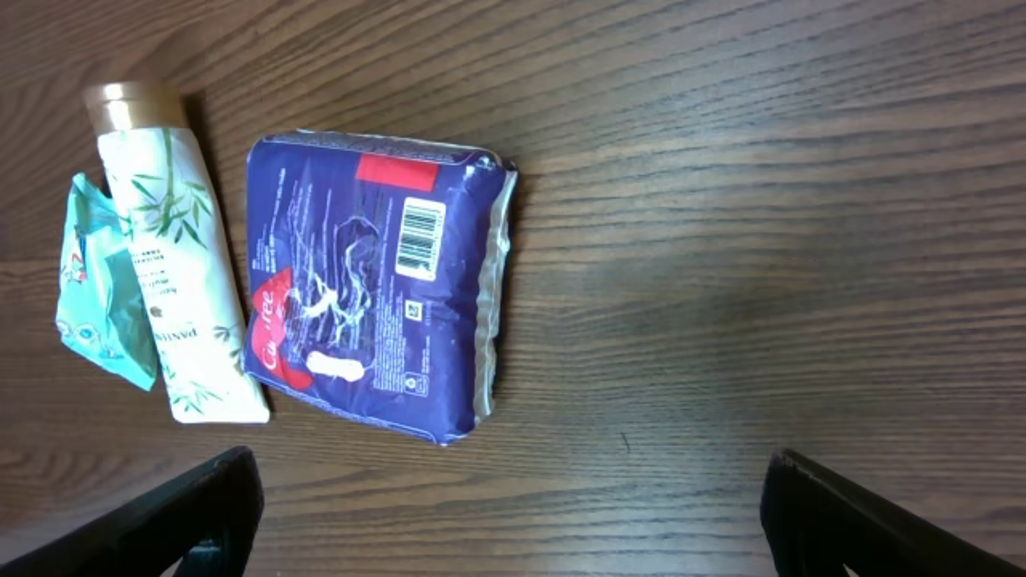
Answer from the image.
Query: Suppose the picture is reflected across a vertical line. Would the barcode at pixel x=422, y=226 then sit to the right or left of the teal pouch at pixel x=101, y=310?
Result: Left.
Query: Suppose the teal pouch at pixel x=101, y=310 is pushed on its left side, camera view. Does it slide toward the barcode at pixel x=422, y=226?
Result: Yes.
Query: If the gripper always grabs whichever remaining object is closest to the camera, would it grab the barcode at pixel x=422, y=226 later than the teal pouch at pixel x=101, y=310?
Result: No.
